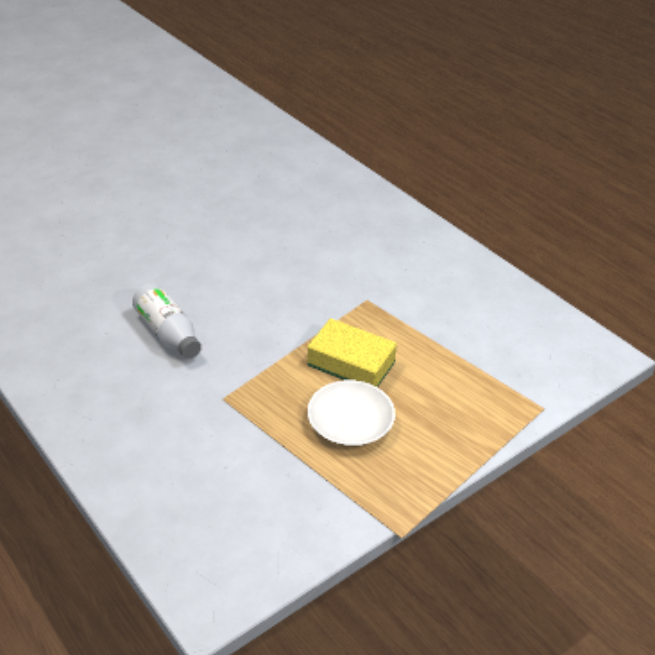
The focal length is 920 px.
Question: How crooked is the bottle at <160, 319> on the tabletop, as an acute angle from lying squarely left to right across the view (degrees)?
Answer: ~55 degrees

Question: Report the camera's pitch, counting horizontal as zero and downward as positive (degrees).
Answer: ~42 degrees

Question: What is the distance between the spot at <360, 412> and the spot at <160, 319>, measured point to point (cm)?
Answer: ~31.1 cm

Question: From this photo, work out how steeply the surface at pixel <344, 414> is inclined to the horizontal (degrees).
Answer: ~0 degrees

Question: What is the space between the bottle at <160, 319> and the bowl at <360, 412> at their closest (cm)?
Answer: ~17.9 cm

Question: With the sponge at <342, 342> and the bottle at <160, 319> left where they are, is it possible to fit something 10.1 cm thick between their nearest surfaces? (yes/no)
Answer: yes

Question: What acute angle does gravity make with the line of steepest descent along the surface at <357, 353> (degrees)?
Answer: ~89 degrees

